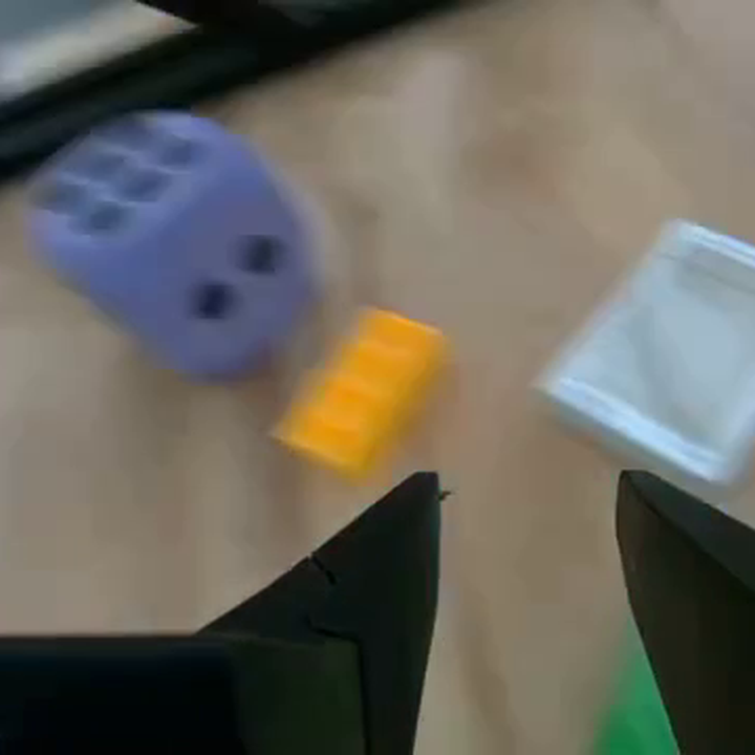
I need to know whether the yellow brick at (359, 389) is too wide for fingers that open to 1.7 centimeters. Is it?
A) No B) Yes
B)
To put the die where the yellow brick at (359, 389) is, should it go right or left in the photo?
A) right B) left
A)
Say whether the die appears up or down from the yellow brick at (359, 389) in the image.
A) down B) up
B)
